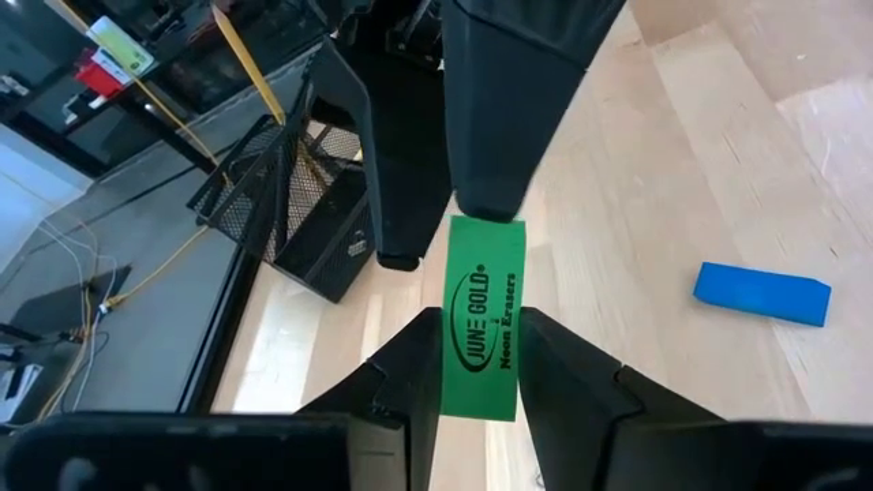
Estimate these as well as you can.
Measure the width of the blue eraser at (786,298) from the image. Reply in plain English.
About 0.021m.

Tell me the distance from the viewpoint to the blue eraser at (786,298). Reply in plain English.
Approximately 0.195m.

